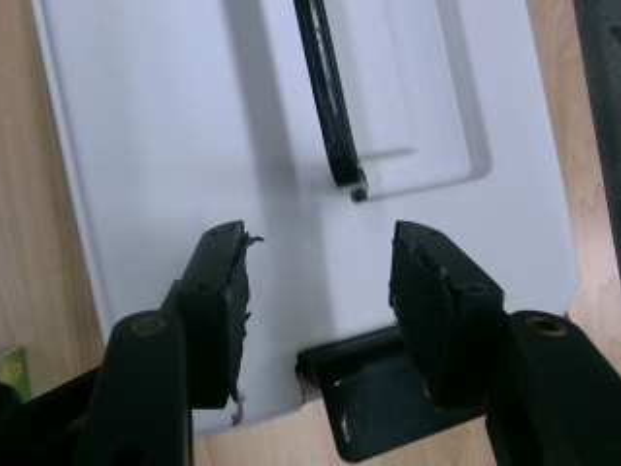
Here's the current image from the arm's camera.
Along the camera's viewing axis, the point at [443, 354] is 3.0 inches out.
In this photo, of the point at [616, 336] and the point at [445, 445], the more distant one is the point at [616, 336].
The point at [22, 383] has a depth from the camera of 8.7 inches.
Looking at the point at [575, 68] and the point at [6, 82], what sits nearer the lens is the point at [6, 82].
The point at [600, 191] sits 14.4 inches from the camera.
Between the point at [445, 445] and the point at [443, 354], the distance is 11.1 inches.
